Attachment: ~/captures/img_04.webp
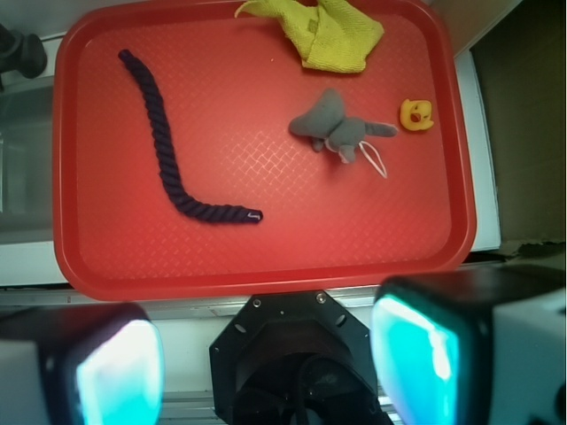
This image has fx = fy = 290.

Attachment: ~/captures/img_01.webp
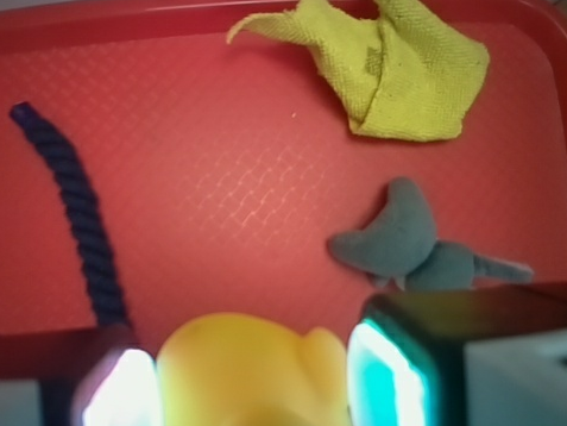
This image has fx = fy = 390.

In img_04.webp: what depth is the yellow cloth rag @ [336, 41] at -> The depth is 11.1 inches.
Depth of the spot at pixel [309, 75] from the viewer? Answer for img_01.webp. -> Looks like 9.2 inches.
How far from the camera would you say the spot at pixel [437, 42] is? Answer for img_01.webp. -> 8.2 inches from the camera.
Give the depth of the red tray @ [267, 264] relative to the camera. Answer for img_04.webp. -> 11.3 inches, roughly.
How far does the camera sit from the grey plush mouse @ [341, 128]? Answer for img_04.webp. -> The depth is 10.2 inches.
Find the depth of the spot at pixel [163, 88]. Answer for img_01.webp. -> It's about 8.8 inches away.
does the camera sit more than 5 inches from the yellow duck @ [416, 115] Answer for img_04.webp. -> Yes
